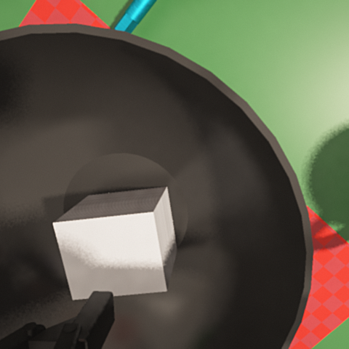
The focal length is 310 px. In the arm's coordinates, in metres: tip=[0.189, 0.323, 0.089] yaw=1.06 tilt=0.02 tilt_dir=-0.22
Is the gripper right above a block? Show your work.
Block: at (118, 243)
Where the gripper would land: (230, 256)
Error right in the image ≈ -0.056 m
Error up in the image ≈ 0.022 m
Image right, in the arm's axes = (cos(yaw), sin(yaw)) = (cos(1.06), sin(1.06)) = (0.489, 0.872)
Image up, in the arm's axes = (-sin(yaw), cos(yaw)) = (-0.872, 0.489)
Move = error right · image right + error up · image up = -0.056 · (0.489, 0.872) + 0.022 · (-0.872, 0.489) = (-0.047, -0.038) m
New position = tip + move = (0.189, 0.323) + (-0.047, -0.038) = (0.142, 0.285) m
Distance to move = √((-0.047)² + (-0.038)²) = 0.060 m
Lined up (within 0.02 m)? 0.060 ≥ 0.02, so no
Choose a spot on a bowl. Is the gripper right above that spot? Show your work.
Bowl: at (122, 137)
Where the gripper would land: (230, 256)
Error right in the image ≈ -0.064 m
Error up in the image ≈ 0.069 m
Image right, in the arm's axes = (cos(yaw), sin(yaw)) = (cos(1.06), sin(1.06)) = (0.489, 0.872)
Image up, in the arm's axes = (-sin(yaw), cos(yaw)) = (-0.872, 0.489)
Move = error right · image right + error up · image up = -0.064 · (0.489, 0.872) + 0.069 · (-0.872, 0.489) = (-0.091, -0.022) m
New position = tip + move = (0.189, 0.323) + (-0.091, -0.022) = (0.098, 0.301) m
Distance to move = √((-0.091)² + (-0.022)²) = 0.094 m
Lined up (within 0.02 m)? 0.094 ≥ 0.02, so no
